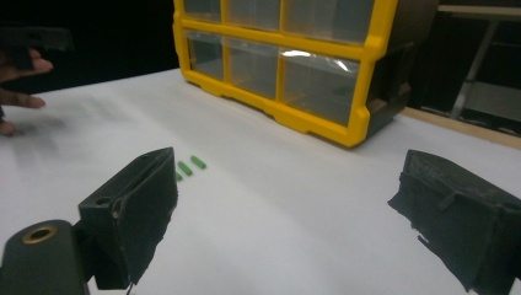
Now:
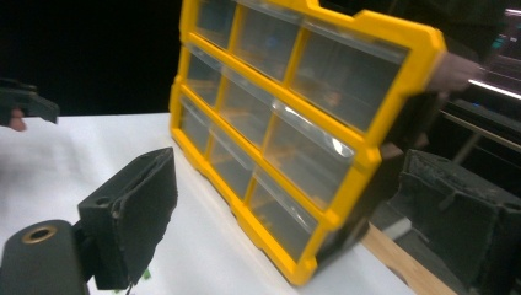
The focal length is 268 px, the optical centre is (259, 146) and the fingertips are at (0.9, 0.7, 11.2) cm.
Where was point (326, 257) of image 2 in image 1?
[376, 109]
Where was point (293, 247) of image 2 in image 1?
[339, 116]
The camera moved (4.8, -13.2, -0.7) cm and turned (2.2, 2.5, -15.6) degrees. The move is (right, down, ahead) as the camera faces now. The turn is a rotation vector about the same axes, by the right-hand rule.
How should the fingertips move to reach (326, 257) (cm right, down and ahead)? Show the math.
Match in image 1: (376, 109)
Lens distortion: small
Corrected for the turn = (376, 109) rotated by (-2.2, -2.5, 15.6) degrees = (366, 150)
Shift in y = 150 - 257 = -107 px
Pixels from centre = 150 - 146 = 4 px
Depth = (focal length * move down - pixels from centre * move ahead) / shift = (268 * (-13.2) - 4 * (-0.7)) / (-107) = (-3537.6 - (-2.8)) / (-107) = -3534.8 / (-107) = 33.0 cm
Right of the camera = (x - centre x) * depth / focal length = (326 - 259) * 33.0 / 268 = 8.2 cm
Down from the camera = (y - centre y) * depth / focal length = (257 - 146) * 33.0 / 268 = 13.7 cm
From the fingertips = (right, down, depth) - fingertips = (8.2, 13.7, 33.0) - (0.9, 0.7, 11.2) = (7.3, 13.0, 21.8) cm
Between the fingers? no
